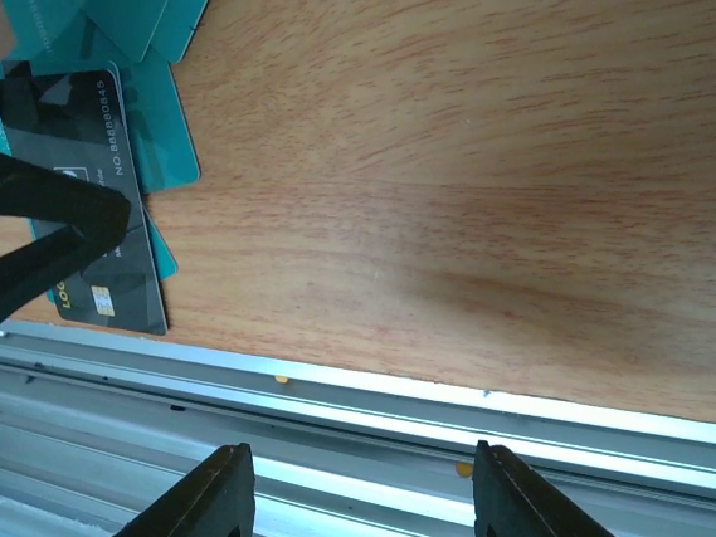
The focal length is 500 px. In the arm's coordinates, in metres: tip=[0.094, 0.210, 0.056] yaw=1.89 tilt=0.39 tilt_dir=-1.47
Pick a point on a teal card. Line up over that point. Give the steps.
Teal card: at (52, 29)
Going straight down, the gripper lands at: (431, 357)
Gap right in the image ≈ -0.119 m
Gap up in the image ≈ 0.088 m
Image right, in the arm's axes = (cos(yaw), sin(yaw)) = (cos(1.89), sin(1.89)) = (-0.314, 0.949)
Image up, in the arm's axes = (-sin(yaw), cos(yaw)) = (-0.949, -0.314)
Move = gap right * image right + gap up * image up = -0.119 * (-0.314, 0.949) + 0.088 * (-0.949, -0.314) = (-0.046, -0.141) m
Target = tip + move = (0.094, 0.210) + (-0.046, -0.141) = (0.048, 0.069) m
Length of the move = sqrt((-0.046)^2 + (-0.141)^2) = 0.148 m
Lined up before the move (within 0.02 m)? 0.148 >= 0.02, so no
